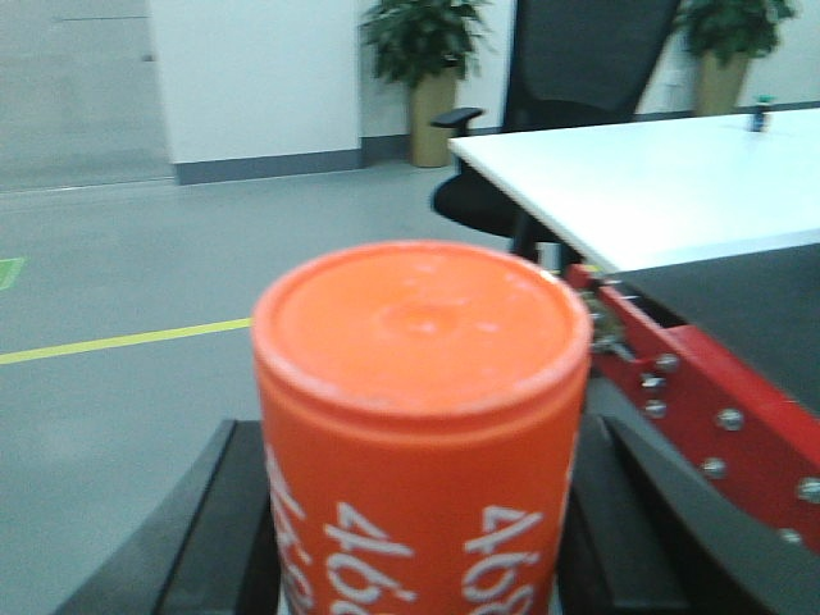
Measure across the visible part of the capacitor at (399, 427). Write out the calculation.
Real size ~ 4.0 cm
Edges: (263, 427), (578, 427)
Size in pixels = 578 - 263 = 315 px
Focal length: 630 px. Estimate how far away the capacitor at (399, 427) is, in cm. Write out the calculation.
Distance from the camera = focal length * real size / size in pixels = 630 * 4.0 / 315 = 8.0 cm
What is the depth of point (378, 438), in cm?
7.0
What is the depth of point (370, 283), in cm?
9.2
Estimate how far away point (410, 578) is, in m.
0.08
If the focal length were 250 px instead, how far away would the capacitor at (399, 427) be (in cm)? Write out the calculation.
Distance from the camera = focal length * real size / size in pixels = 250 * 4.0 / 315 = 3.2 cm
